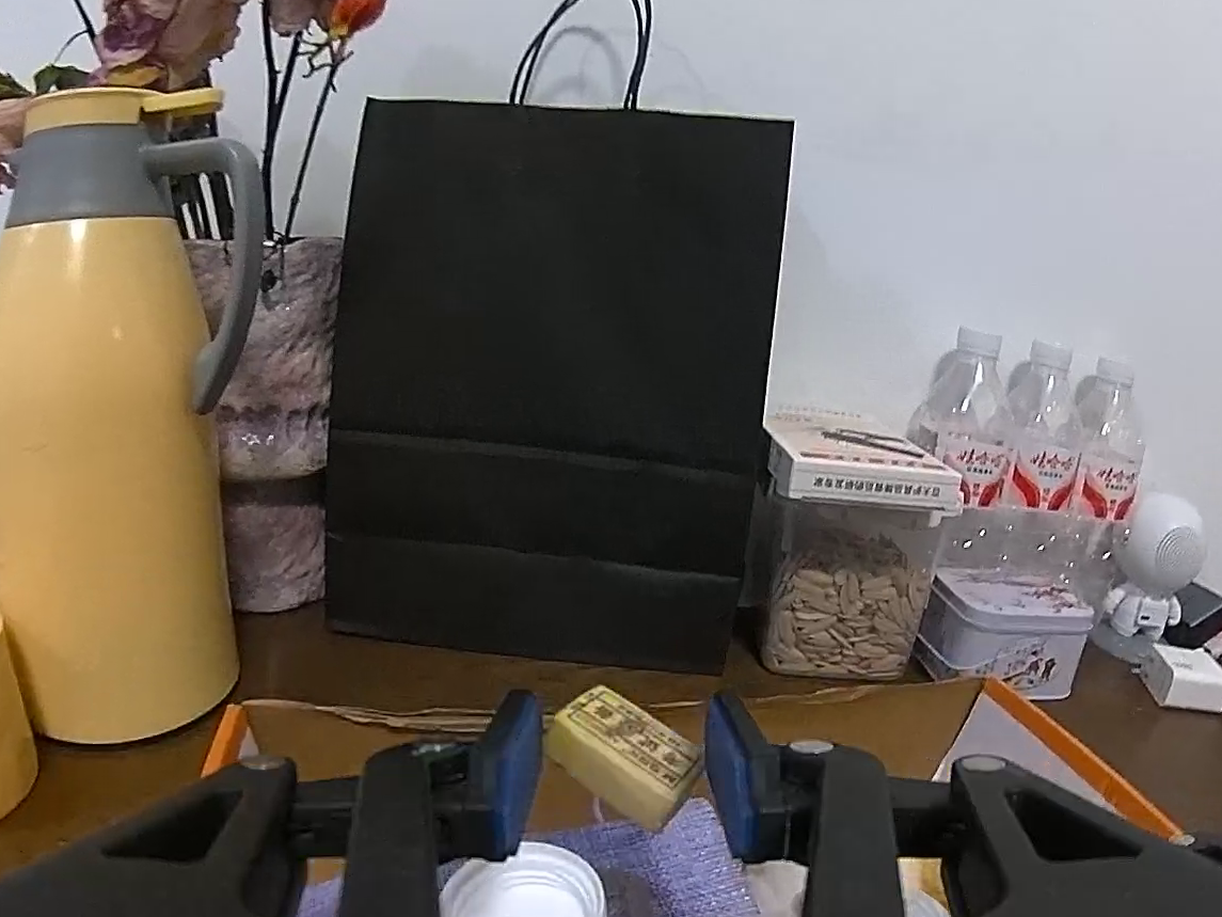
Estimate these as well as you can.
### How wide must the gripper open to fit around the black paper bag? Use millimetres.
Around 250 mm

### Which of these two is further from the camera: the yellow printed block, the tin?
The tin

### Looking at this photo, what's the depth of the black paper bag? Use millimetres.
Around 437 mm

